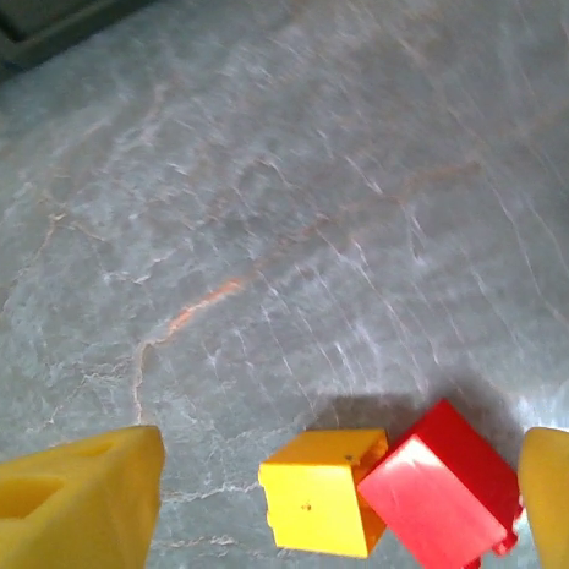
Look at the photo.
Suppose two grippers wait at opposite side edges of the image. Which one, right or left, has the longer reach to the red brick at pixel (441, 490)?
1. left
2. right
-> 1.
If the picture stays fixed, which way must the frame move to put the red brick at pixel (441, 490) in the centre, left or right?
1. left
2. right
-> 2.
